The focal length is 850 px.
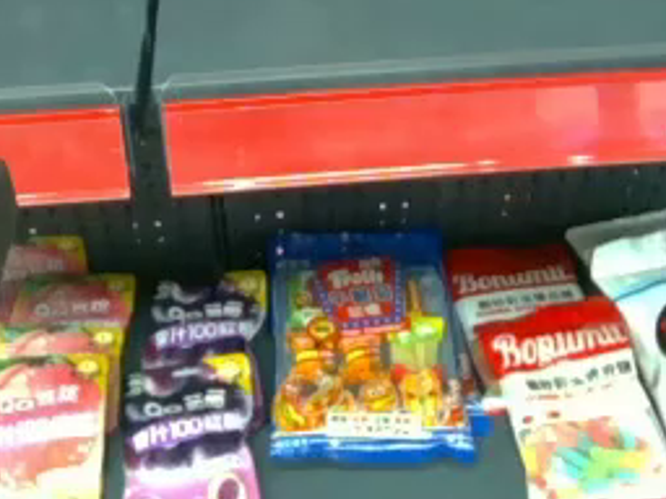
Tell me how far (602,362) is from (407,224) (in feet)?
0.743

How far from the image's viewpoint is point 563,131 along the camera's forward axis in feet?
1.216

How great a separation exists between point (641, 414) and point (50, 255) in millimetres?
560

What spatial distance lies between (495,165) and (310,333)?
0.396m

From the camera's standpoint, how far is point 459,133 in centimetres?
36.5

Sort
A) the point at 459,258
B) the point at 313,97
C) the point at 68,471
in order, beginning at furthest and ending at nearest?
the point at 459,258, the point at 68,471, the point at 313,97

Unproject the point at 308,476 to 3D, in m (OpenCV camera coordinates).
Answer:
(-0.020, 0.182, 0.681)

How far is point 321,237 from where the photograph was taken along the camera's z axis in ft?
2.676

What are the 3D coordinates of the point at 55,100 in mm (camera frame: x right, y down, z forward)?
(-116, -62, 350)

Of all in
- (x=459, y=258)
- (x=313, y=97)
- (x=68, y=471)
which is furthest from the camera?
(x=459, y=258)

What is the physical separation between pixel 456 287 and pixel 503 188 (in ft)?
0.362

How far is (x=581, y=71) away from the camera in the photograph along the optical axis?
0.361 m

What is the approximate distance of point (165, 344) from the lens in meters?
0.770

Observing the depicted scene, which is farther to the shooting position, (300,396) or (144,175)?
(300,396)

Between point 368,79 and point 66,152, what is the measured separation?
131 mm

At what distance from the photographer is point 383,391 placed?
2.320 feet

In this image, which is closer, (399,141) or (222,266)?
(399,141)

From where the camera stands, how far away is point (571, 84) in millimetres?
361

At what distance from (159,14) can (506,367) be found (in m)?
0.446

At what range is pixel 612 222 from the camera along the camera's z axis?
0.830 m

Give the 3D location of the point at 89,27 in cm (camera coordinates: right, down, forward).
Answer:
(-11.5, -10.5, 39.3)

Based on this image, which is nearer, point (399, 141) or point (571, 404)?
point (399, 141)

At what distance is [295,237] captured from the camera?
81.7 centimetres
